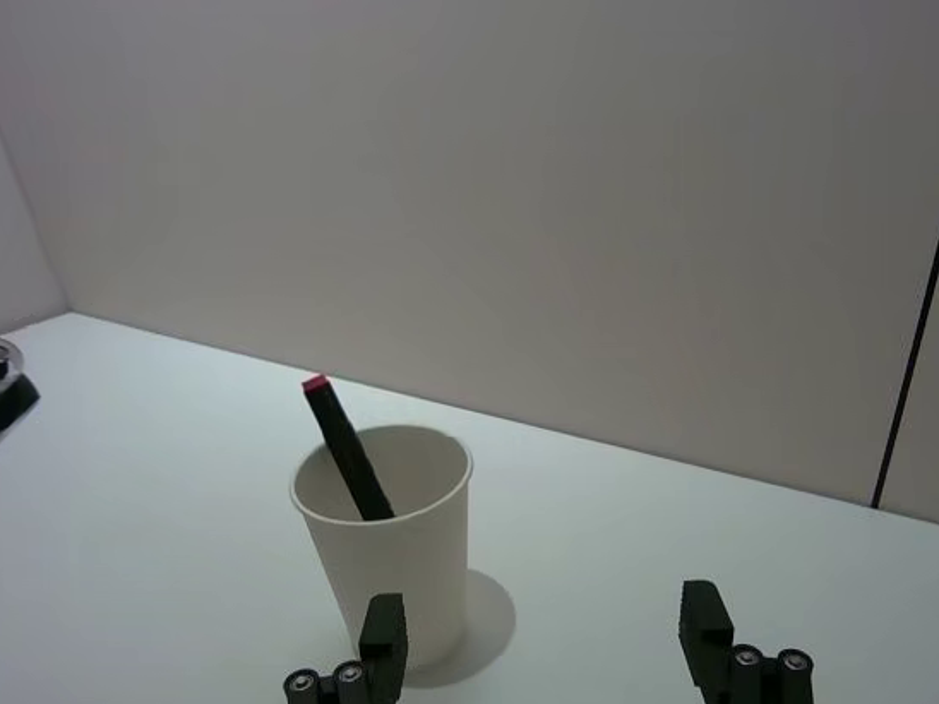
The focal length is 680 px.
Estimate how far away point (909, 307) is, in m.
0.403
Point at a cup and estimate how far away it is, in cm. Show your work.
Position in the image: (413, 554)
Edge pixels: (314, 542), (467, 550)
Apparent size = √((467 - 314)² + (550 - 542)²) = 153 px
Real size ≈ 7.6 cm
Depth = focal length · real size / apparent size = 680 · 7.6 / 153 = 33.8 cm
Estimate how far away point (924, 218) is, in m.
0.379
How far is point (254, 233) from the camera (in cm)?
63.4
